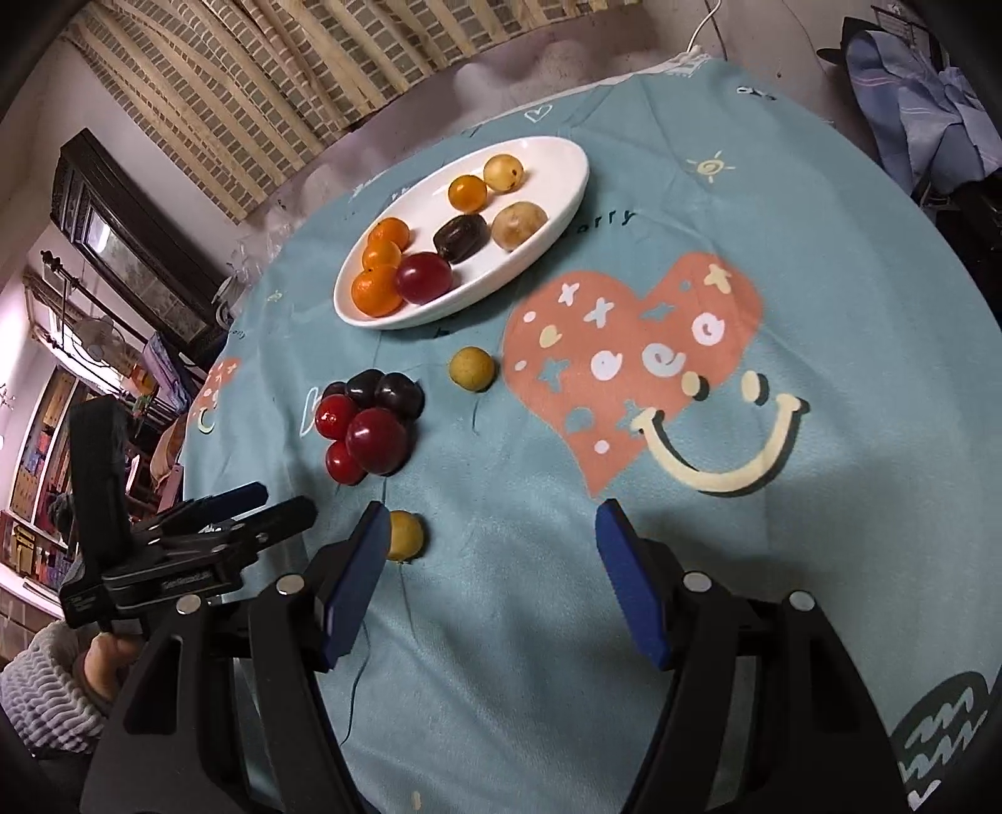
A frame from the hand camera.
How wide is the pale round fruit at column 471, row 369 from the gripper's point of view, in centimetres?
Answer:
I'd put it at 2.7cm.
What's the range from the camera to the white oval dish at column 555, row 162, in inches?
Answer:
11.4in from the camera.
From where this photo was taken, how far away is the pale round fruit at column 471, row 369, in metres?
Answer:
Roughly 0.215m from the viewpoint.
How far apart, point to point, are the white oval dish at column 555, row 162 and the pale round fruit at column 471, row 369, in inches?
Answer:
Roughly 8.7in.
